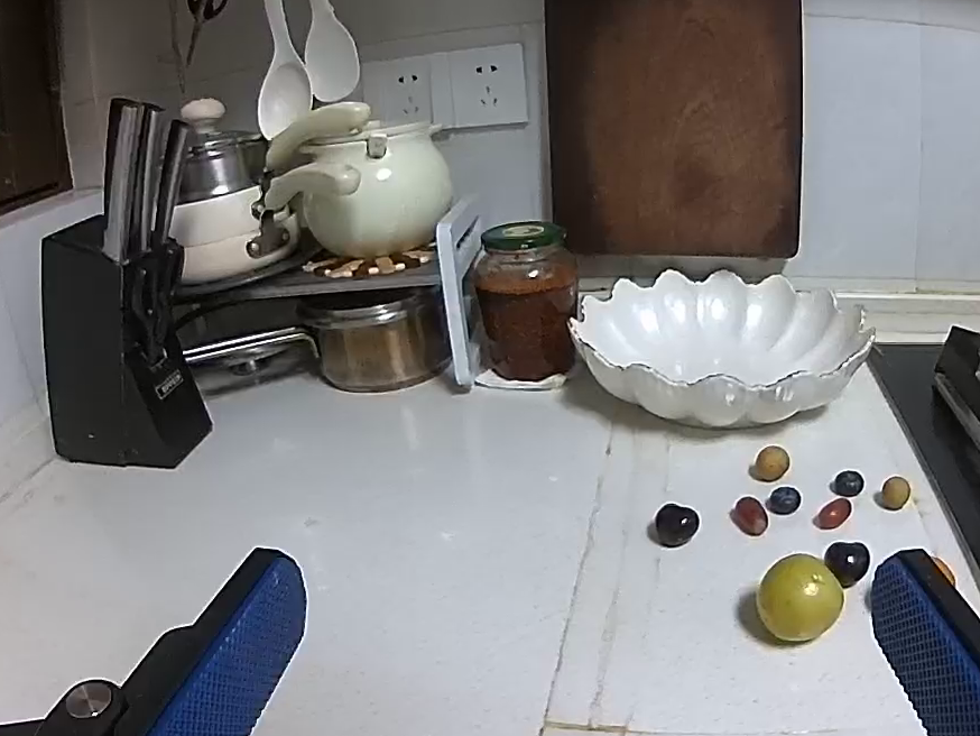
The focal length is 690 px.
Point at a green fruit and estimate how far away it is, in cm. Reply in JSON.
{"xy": [797, 595], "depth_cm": 33.9}
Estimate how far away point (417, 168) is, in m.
0.65
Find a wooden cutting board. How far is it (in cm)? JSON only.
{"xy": [673, 27], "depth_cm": 64.9}
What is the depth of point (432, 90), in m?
0.73
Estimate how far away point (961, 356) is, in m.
0.59
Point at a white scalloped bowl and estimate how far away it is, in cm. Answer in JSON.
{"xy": [717, 351], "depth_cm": 71.4}
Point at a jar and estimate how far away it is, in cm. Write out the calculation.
Location: (524, 276)
Edges: (478, 301), (576, 301)
Span in pixels = 576 - 478 = 98 px
Actual span ≈ 9.5 cm
Distance from the camera = focal length × actual span / span in pixels = 690 × 9.5 / 98 = 66.9 cm
